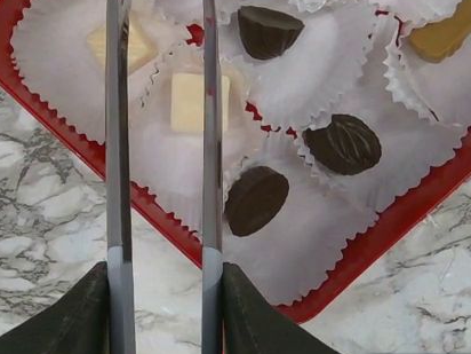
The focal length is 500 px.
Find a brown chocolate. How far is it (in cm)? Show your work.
Pixel: (260, 189)
Edge pixels: (230, 228), (277, 173)
Size in pixels = sqrt((277 - 230)^2 + (228 - 173)^2) = 72 px
True size ≈ 3.4 cm
Distance from the camera = focal length * true size / size in pixels = 500 * 3.4 / 72 = 23.6 cm
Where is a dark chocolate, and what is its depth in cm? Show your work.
Pixel: (343, 146)
Edge pixels: (317, 161), (371, 130)
Size in pixels = sqrt((371 - 317)^2 + (161 - 130)^2) = 62 px
True size ≈ 2.8 cm
Distance from the camera = focal length * true size / size in pixels = 500 * 2.8 / 62 = 22.6 cm
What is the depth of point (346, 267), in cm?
21.7
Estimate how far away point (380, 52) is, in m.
0.22
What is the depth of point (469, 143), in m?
0.21
